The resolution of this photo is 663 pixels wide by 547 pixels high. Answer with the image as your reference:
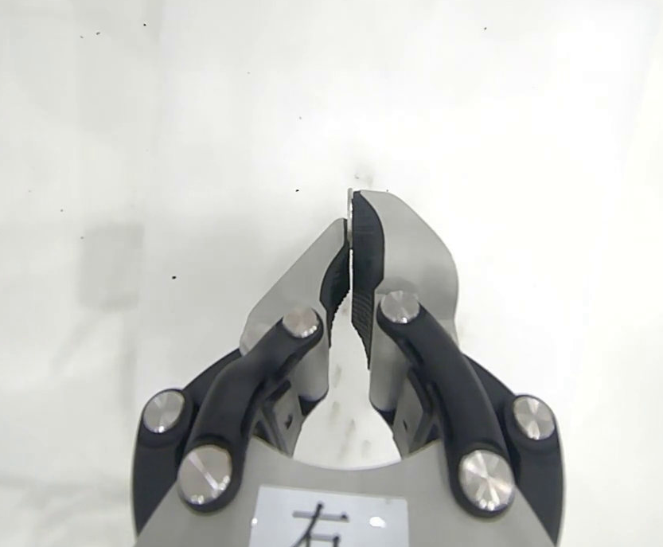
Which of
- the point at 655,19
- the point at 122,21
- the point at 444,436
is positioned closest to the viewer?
the point at 444,436

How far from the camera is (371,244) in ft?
0.315

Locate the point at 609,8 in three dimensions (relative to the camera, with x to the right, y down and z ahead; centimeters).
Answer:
(16.5, -15.4, 20.2)

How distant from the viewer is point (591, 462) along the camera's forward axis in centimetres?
21.8

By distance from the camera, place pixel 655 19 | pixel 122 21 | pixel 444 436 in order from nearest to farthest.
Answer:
pixel 444 436 < pixel 122 21 < pixel 655 19

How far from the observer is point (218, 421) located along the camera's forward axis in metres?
0.068

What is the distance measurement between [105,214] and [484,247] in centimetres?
17.5

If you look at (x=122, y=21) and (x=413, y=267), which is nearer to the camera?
(x=413, y=267)

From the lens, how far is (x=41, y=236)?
151 mm

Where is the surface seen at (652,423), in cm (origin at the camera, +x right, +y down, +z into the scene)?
(18.4, 8.6, 22.7)

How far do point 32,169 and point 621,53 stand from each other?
311 millimetres

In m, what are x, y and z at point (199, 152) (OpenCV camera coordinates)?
(-0.057, -0.052, 0.161)

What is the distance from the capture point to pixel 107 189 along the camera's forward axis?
0.154 m

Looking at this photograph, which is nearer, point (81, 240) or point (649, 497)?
point (81, 240)

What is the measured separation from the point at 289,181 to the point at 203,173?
37mm

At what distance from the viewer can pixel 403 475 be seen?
0.066 metres

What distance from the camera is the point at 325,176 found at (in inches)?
6.80

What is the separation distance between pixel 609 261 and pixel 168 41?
0.824ft

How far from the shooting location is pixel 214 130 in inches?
6.35

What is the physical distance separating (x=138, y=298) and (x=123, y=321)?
1.1cm

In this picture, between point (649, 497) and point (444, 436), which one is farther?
point (649, 497)

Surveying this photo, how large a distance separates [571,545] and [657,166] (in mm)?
218

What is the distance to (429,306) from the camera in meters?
0.085
